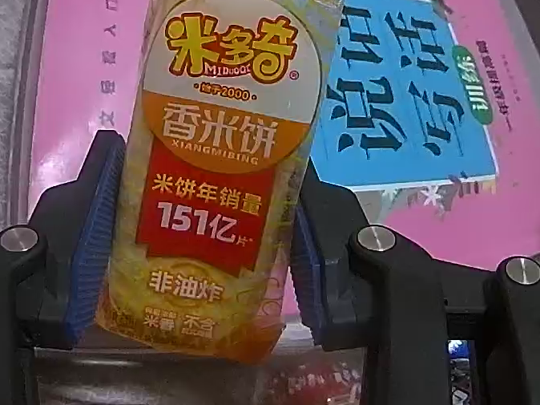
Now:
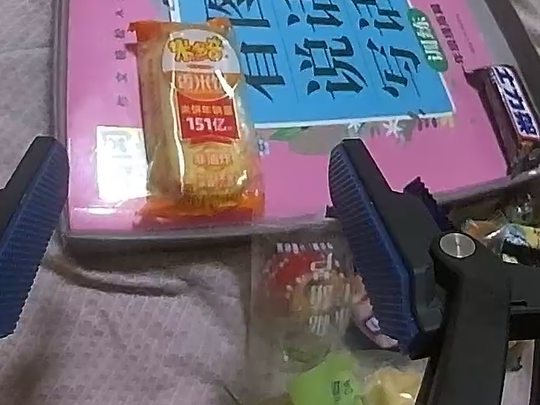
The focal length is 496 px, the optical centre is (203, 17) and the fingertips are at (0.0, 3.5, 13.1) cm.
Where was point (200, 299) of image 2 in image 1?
out of view
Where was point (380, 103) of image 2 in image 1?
[421, 163]
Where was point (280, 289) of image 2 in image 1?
out of view
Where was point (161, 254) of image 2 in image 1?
[143, 368]
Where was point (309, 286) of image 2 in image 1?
out of view
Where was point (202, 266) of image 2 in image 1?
[192, 384]
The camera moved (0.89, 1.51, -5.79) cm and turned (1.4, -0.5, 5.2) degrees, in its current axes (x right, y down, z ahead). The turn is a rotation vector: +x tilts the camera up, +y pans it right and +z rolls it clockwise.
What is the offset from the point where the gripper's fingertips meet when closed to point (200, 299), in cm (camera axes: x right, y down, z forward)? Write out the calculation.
Same point in image 1: out of view, so can't triangulate
Depth ≈ 17.1 cm
Right of the camera ≈ -0.1 cm
Down from the camera ≈ 11.0 cm
From the fingertips = (right, down, depth) − fingertips = (-0.1, 11.0, 17.1) − (0.0, 3.5, 13.1) = (-0.1, 7.5, 4.0) cm
If I closed now, would that point be between the fingertips? no
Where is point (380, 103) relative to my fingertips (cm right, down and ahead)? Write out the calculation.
Same point in image 1: (421, 163)
Lens distortion: too large to triangulate
Depth ≈ 26.2 cm
Right of the camera ≈ 9.9 cm
Down from the camera ≈ 4.8 cm
From the fingertips = (right, down, depth) − fingertips = (9.9, 4.8, 26.2) − (0.0, 3.5, 13.1) = (9.9, 1.3, 13.1) cm
If I closed now, would that point be between the fingertips? no
